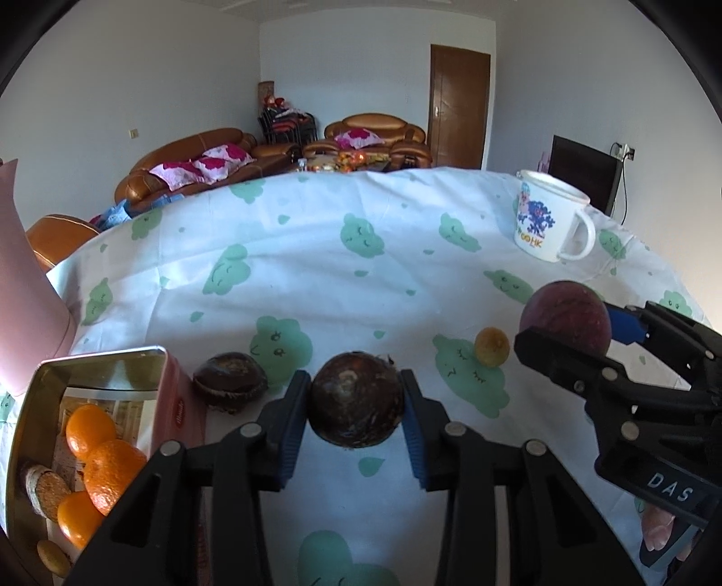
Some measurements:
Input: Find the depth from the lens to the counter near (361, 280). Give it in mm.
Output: Around 243 mm
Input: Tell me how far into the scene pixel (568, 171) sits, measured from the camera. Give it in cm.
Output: Around 119.4 cm
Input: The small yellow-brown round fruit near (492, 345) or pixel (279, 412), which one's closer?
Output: Pixel (279, 412)
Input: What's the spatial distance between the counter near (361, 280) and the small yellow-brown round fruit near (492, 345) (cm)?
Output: Around 12.6 cm
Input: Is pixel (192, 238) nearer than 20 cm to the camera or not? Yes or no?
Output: No
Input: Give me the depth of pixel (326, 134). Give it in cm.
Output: Around 325.4 cm
